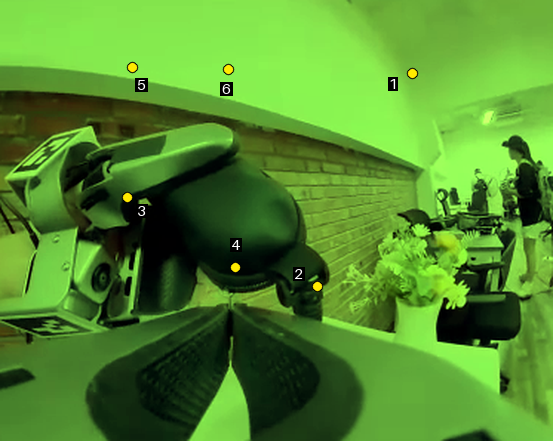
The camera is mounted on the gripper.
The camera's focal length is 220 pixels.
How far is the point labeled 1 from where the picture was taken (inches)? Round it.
92in
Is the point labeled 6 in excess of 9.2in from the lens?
yes
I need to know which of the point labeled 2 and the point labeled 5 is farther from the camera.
the point labeled 5
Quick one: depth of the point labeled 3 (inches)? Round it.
4in
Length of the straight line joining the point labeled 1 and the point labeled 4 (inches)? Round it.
134in
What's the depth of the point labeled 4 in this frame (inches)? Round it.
4in
